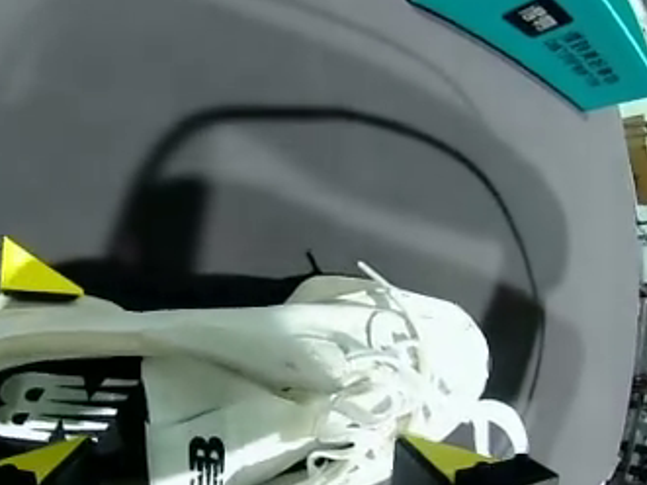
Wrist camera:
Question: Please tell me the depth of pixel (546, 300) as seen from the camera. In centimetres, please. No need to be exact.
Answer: 38

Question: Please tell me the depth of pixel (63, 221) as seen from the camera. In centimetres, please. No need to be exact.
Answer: 17

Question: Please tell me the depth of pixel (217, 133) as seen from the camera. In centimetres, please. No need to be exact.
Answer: 21

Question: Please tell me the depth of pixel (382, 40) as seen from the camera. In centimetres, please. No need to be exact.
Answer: 28

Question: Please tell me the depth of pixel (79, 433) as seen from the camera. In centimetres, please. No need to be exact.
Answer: 12

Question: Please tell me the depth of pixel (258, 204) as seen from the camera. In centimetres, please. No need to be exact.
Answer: 22

